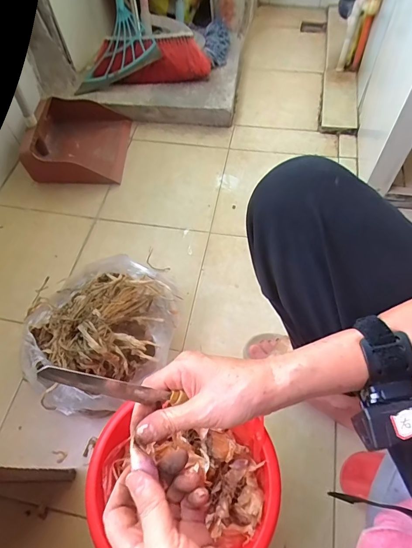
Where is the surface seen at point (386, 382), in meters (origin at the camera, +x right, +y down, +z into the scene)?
(0.144, 0.087, 0.277)

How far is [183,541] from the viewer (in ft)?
0.72

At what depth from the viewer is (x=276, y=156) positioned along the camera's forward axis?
94.6cm

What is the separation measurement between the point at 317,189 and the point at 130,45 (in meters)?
1.00

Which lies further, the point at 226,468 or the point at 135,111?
the point at 135,111

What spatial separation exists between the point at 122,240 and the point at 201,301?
25.4 centimetres

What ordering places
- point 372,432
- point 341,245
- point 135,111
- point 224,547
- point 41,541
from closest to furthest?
point 372,432
point 341,245
point 224,547
point 41,541
point 135,111

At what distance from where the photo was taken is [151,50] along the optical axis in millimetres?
1031

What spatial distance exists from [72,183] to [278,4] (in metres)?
1.18

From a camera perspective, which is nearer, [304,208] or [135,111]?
[304,208]

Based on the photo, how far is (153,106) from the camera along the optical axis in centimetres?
103.9

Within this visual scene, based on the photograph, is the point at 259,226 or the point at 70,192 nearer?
the point at 259,226

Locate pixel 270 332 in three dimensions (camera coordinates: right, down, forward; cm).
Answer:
(13.1, 11.8, 70.5)

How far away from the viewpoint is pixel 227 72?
3.679 ft

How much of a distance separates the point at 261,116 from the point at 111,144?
453 mm

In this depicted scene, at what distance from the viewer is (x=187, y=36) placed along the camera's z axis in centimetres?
103.0

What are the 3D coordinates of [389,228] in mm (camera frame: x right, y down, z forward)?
(171, -42, 324)

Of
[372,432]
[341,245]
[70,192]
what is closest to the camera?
[372,432]

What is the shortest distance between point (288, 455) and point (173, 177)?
0.71 meters

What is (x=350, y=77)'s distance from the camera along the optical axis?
1.10m

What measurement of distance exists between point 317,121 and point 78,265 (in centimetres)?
78.4

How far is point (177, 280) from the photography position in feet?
2.59

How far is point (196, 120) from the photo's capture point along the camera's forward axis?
3.417ft
